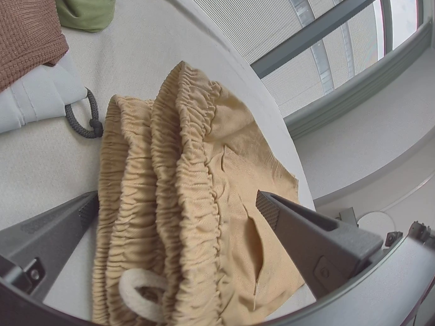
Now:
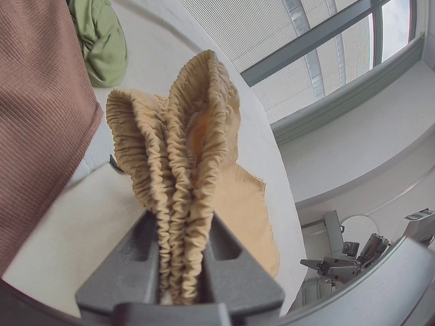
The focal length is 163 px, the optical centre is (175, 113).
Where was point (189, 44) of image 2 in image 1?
[194, 20]
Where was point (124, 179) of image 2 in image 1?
[91, 148]
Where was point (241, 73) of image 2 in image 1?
[251, 65]
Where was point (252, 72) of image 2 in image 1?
[260, 65]
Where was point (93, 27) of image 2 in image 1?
out of view
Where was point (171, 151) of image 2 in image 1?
moved
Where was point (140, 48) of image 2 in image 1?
[135, 7]
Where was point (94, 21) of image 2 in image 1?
out of view
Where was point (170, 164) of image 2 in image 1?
moved
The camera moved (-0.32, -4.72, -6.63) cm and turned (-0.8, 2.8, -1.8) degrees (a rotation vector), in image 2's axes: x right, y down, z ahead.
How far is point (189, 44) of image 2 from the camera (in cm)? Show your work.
Same point in image 1: (194, 20)
Lens distortion: too large to triangulate
Depth ≈ 49.2 cm
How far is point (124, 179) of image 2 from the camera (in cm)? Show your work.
Same point in image 1: (91, 148)
Lens distortion: too large to triangulate
Depth ≈ 15.0 cm
